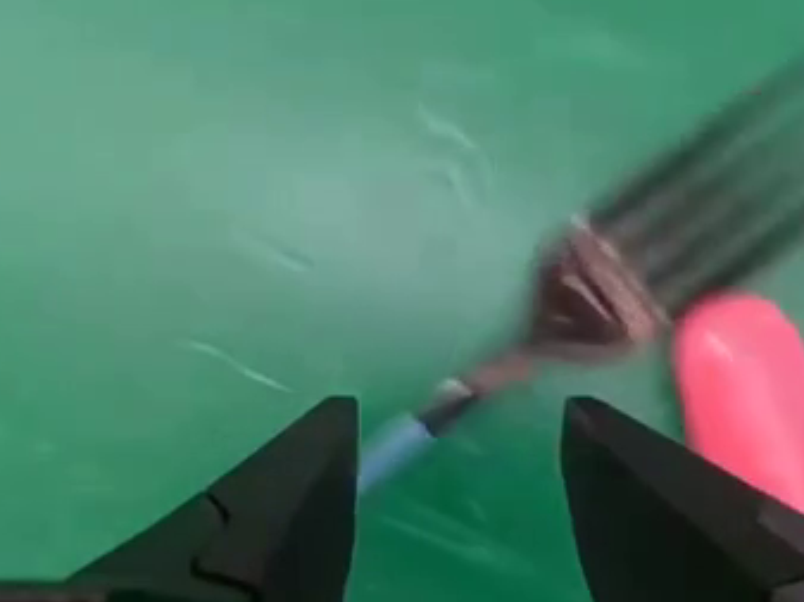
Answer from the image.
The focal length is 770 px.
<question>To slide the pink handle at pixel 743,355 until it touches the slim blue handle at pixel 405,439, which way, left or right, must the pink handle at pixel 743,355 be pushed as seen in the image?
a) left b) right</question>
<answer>a</answer>
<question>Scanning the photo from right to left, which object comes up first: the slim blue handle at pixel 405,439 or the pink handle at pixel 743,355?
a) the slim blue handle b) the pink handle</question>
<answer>b</answer>
